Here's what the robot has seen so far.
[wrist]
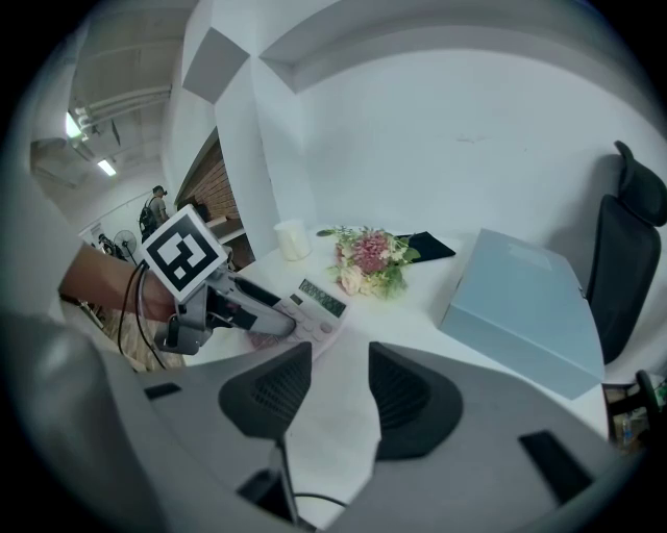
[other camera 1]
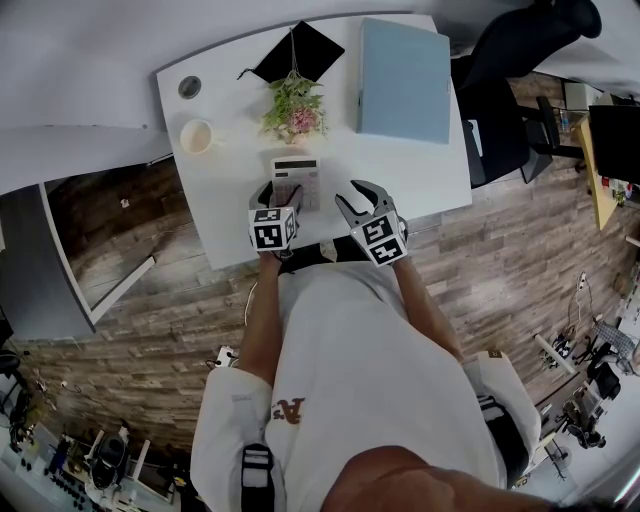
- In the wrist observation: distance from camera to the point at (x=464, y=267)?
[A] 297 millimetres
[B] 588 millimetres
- A
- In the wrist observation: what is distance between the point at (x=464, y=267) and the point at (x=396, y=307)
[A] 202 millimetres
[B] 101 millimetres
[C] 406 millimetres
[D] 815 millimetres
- A
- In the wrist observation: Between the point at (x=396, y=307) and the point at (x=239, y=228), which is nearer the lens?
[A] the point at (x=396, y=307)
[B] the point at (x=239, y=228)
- A
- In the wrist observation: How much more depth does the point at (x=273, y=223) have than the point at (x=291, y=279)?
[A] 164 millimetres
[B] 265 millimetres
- B
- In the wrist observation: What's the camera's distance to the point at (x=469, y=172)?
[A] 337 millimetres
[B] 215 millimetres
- A
